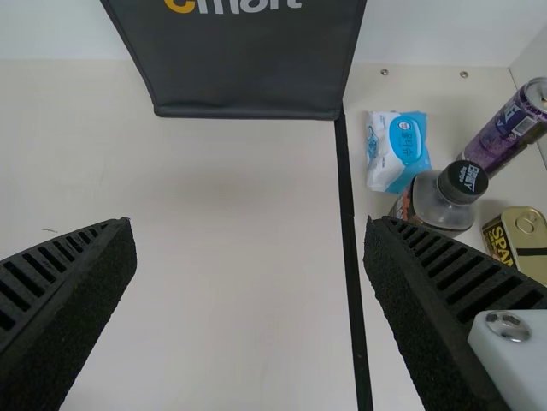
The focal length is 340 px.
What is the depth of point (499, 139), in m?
0.425
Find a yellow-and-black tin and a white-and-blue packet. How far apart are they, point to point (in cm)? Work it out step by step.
Yellow-and-black tin: at (518, 245), depth ≈ 41.6 cm
White-and-blue packet: at (397, 150), depth ≈ 45.9 cm
Difference across the image ≈ 18.6 cm
Depth difference = 45.9 − 41.6 = 4.3 cm
Straight-line distance = √(difference across the image² + depth difference²) = √(18.6² + 4.3²) = 19.1 cm
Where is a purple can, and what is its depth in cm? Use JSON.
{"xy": [503, 132], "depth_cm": 41.6}
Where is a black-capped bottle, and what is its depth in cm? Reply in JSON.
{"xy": [432, 206], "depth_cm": 33.9}
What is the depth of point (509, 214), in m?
0.433
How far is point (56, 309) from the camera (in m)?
0.071
